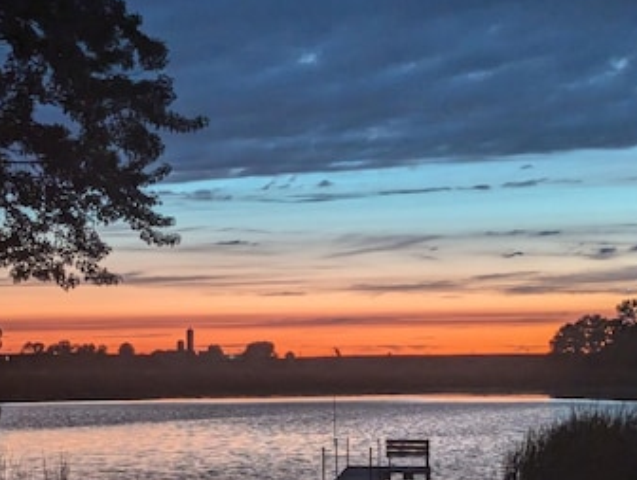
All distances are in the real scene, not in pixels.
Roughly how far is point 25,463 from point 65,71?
2360cm

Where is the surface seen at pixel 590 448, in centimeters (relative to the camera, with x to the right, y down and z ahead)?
(584, 448, 2659)

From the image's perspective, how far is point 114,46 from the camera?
15814mm

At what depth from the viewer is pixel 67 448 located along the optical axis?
4561cm

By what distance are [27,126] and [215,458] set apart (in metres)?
28.4

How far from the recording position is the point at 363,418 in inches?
3029

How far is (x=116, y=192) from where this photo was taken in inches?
631

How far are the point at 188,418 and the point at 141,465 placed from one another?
1387 inches

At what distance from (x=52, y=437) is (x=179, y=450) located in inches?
374

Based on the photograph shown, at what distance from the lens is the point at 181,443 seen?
50.0 metres

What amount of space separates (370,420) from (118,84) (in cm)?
5992

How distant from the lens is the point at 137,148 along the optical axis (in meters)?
16.4

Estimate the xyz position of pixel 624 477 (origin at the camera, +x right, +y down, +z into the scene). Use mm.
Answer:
(5935, 4599, 24005)

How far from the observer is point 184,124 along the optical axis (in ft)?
54.6

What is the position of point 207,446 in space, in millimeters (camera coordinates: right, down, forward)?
(-4340, 8085, 47914)

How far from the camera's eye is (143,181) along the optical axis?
16487 mm

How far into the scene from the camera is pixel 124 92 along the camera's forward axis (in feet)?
51.4
